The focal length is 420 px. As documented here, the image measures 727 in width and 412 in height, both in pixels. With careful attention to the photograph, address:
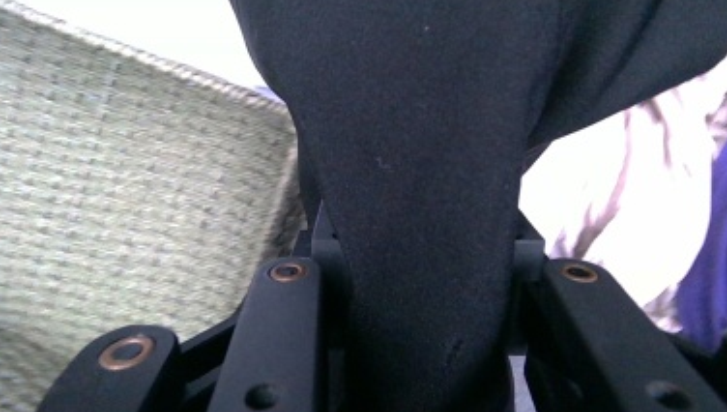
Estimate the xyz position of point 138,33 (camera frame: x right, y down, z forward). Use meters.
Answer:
(-0.173, -0.133, 0.330)

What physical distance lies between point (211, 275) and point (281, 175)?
97mm

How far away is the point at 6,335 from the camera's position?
13.96 inches

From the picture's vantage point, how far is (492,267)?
7.3 centimetres

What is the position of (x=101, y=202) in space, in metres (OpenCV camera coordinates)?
(-0.206, -0.003, 0.338)

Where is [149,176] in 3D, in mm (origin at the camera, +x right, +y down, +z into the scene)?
(-165, -22, 332)

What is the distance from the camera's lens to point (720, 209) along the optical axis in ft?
0.997

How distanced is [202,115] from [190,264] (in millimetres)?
116

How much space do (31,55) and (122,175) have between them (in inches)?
4.42

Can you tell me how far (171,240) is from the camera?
336 millimetres

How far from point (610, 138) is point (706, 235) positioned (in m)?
0.102

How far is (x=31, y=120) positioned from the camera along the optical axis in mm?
336

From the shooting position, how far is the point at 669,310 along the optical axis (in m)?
0.321

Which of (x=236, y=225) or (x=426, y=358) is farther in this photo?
(x=236, y=225)

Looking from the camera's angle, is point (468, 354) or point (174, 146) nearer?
point (468, 354)

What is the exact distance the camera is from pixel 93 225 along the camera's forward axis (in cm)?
34.1

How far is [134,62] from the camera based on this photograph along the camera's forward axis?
0.325 metres

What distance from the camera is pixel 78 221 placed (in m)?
0.342

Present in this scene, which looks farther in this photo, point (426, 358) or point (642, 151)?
point (642, 151)

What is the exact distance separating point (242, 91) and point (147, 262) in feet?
0.507

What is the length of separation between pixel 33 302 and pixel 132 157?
6.00 inches
